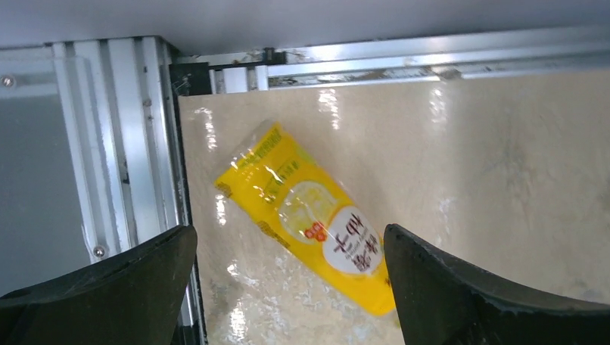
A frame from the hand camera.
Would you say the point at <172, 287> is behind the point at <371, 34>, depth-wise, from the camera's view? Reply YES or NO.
NO

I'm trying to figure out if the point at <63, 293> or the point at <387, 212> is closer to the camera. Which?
The point at <63, 293>

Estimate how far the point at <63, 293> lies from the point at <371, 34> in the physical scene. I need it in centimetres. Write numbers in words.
Twenty-seven centimetres

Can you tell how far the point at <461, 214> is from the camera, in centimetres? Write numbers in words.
Twenty-nine centimetres

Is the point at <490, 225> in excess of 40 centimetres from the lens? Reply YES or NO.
NO

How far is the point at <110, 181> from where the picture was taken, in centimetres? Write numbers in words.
Twenty-nine centimetres

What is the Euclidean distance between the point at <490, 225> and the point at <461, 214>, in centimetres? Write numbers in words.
Three centimetres

